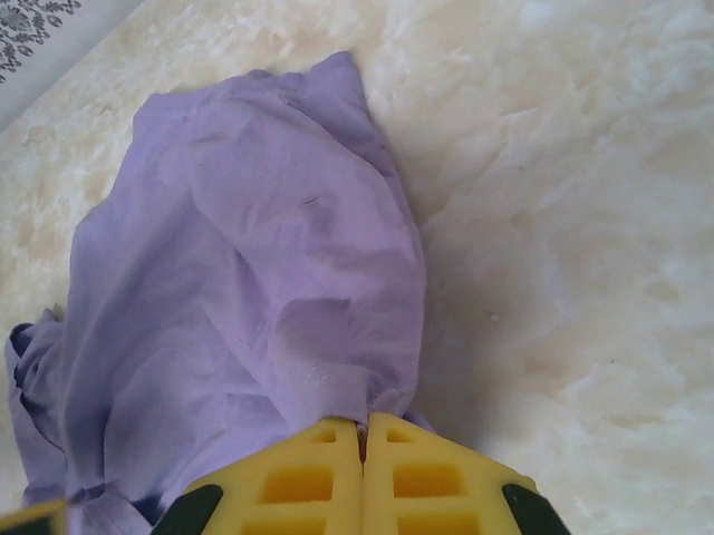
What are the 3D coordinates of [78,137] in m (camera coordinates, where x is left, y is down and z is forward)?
(0.326, -0.158, 0.508)

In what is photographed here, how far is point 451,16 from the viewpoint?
0.998 ft

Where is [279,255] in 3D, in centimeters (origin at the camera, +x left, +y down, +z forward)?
(5.3, -1.1, 29.9)

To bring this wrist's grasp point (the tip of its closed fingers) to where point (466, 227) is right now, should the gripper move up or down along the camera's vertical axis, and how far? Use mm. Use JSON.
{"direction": "up", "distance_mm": 62}

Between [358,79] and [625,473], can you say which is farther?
[358,79]

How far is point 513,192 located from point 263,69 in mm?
251

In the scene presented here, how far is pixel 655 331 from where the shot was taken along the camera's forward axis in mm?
209

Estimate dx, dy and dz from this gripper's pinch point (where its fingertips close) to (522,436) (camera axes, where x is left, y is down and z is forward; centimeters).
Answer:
(-8.5, 4.9, 13.1)

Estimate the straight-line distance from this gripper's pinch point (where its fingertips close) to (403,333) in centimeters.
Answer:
14.9

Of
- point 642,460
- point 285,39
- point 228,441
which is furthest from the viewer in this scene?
point 285,39

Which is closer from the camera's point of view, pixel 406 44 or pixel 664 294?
pixel 664 294

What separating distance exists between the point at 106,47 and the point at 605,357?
61.4 cm

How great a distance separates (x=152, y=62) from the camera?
470mm

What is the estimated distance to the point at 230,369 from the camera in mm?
306

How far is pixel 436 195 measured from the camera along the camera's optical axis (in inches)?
10.97

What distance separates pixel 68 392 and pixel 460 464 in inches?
14.96

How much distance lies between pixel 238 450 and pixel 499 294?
195mm

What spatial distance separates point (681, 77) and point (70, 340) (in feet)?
1.547

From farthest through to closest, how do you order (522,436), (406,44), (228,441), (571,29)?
(406,44) > (228,441) > (571,29) > (522,436)

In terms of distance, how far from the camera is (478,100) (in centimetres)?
28.0

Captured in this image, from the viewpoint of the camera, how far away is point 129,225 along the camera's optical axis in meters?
0.382

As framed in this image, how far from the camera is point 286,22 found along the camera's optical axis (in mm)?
383

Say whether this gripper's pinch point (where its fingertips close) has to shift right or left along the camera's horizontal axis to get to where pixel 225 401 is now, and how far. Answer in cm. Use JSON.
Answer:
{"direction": "left", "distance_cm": 9.1}

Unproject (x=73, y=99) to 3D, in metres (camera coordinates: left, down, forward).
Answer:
(0.351, -0.213, 0.536)

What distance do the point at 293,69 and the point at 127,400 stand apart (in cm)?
30.1

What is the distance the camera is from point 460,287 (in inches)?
10.17

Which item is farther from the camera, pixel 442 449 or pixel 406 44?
pixel 406 44
